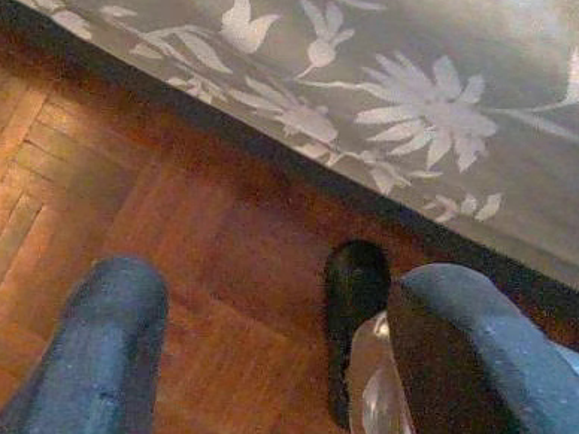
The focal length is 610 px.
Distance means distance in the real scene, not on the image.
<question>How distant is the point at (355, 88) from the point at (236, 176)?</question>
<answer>31.9 centimetres</answer>
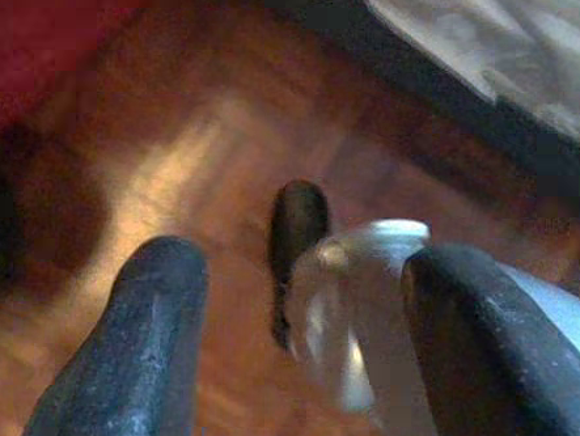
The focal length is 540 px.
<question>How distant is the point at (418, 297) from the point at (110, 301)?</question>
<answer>5.6 centimetres</answer>
